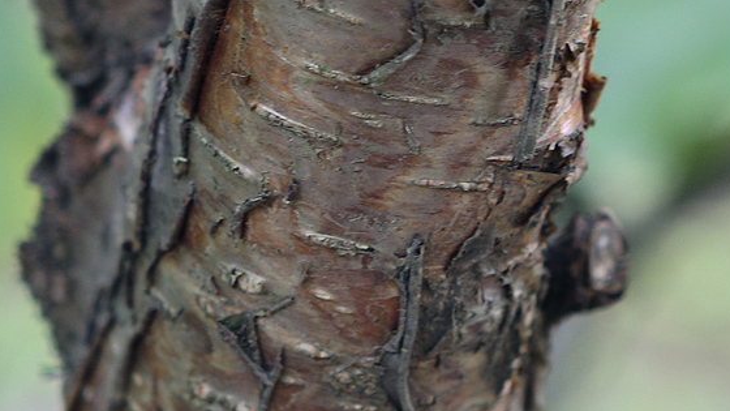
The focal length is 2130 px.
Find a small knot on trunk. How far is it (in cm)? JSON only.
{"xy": [587, 266], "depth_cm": 22.7}
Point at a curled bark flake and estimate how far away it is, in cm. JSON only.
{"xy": [402, 379], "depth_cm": 21.5}
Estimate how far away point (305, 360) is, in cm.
21.5
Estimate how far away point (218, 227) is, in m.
0.213
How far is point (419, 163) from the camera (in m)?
0.204
